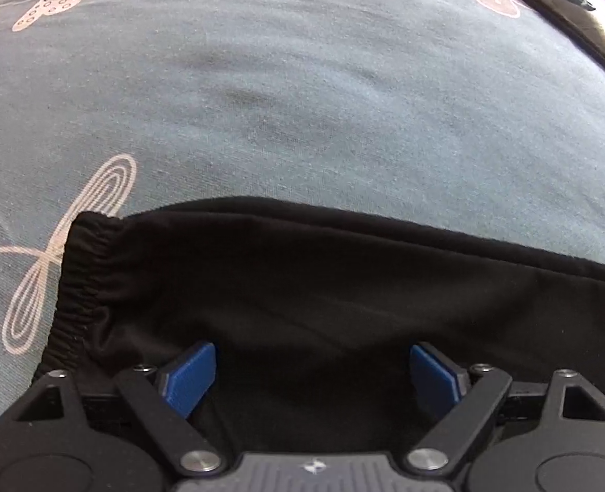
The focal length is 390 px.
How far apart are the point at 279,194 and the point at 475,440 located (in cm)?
14.8

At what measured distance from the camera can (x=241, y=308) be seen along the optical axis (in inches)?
5.81

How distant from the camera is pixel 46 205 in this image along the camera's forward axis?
0.18 m

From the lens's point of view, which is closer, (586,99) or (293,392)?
(293,392)

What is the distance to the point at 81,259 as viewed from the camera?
0.14 metres

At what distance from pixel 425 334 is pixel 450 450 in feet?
0.32

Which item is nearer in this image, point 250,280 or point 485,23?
point 250,280

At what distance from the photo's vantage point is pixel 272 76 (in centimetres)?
22.8

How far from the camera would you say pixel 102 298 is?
0.14 meters

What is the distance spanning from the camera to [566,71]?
0.27m

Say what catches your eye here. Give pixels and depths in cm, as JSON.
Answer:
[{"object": "blue patterned bedsheet", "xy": [318, 89], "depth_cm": 22.5}, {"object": "black garment", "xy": [370, 301], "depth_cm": 15.5}]

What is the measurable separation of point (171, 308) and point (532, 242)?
7.25 inches

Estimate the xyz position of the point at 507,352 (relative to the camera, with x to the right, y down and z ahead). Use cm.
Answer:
(9.3, 4.8, 15.3)

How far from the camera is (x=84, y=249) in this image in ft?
0.48

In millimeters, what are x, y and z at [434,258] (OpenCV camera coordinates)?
(58, 6, 163)

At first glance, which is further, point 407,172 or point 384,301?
point 407,172

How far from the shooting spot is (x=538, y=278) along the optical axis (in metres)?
0.17
